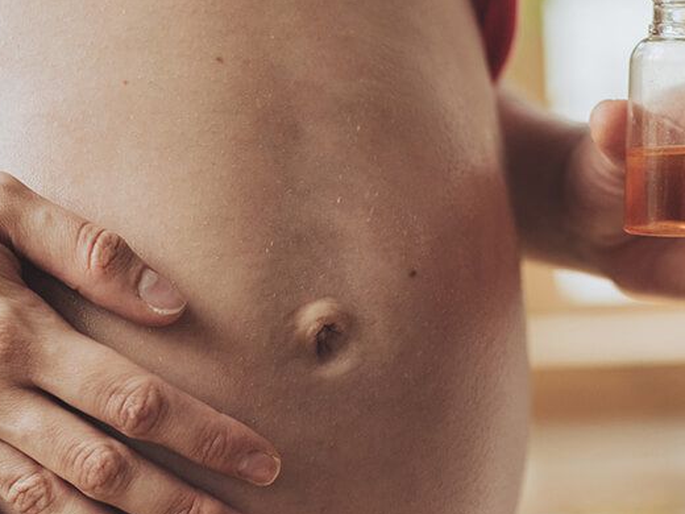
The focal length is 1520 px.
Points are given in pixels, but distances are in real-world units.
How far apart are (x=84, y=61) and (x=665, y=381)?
2447mm

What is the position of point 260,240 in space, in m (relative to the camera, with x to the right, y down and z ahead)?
(-0.03, -0.01, 0.62)

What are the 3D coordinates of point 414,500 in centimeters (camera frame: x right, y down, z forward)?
(3, 10, 65)

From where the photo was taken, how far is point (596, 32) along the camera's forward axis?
324 cm

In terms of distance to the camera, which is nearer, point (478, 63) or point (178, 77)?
point (178, 77)

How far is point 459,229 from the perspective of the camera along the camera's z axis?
2.27 feet

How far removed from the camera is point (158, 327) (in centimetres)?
60

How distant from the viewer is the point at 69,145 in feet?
1.99

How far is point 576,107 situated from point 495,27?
2.43 meters

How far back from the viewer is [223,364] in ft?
2.00

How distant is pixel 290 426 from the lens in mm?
619

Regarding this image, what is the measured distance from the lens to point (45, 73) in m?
0.62

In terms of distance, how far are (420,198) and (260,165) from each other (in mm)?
82

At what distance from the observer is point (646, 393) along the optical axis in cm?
294

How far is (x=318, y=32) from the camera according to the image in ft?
2.17

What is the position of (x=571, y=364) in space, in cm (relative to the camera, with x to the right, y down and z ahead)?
(44, 21, 294)

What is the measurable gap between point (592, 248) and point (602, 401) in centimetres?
212

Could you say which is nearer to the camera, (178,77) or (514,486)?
(178,77)

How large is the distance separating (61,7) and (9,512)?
0.69 ft
